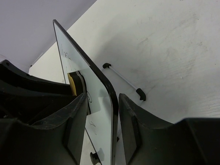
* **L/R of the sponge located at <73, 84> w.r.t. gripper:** Left.
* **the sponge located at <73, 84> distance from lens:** 0.211 m.
